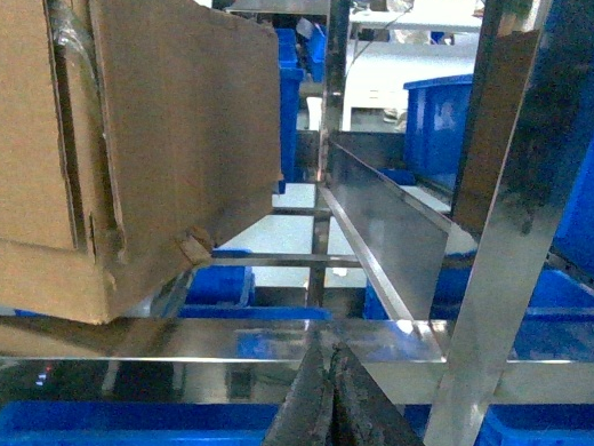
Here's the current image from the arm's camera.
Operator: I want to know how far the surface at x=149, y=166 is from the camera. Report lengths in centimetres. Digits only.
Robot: 28.2
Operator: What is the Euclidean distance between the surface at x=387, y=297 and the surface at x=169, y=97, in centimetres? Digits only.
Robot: 26.5
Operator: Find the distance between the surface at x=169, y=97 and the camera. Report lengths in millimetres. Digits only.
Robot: 301
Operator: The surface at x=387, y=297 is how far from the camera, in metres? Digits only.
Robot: 0.435
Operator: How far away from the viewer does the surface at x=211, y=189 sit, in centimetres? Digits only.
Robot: 38.8
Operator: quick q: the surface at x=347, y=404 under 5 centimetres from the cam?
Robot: no
